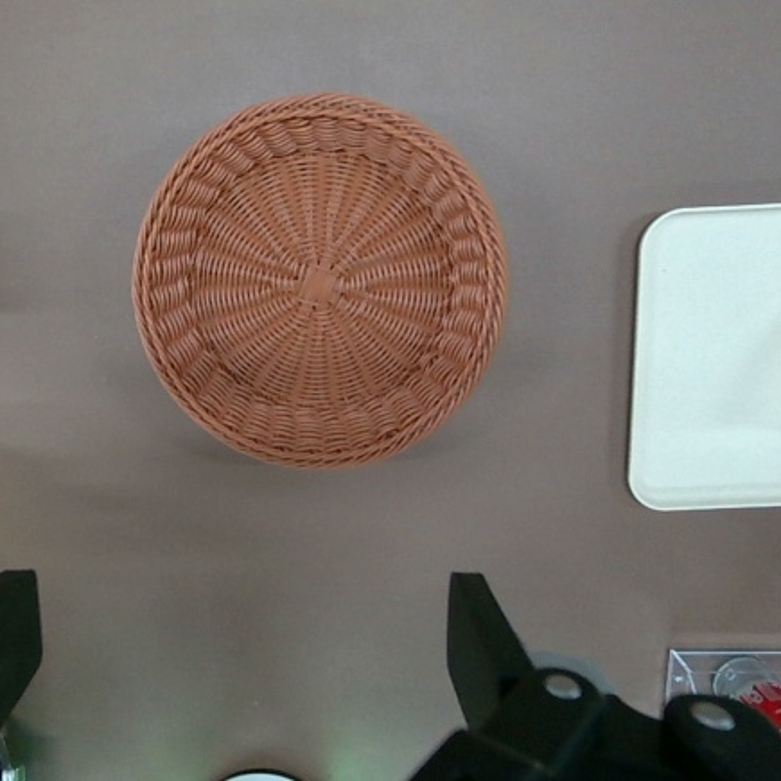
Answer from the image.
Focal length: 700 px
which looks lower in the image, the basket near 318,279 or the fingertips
the fingertips
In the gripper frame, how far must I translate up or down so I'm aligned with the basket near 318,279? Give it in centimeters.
4.8 up
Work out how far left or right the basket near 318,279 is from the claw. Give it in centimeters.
2.9 right
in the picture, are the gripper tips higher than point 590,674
yes
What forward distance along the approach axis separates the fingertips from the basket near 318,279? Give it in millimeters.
436
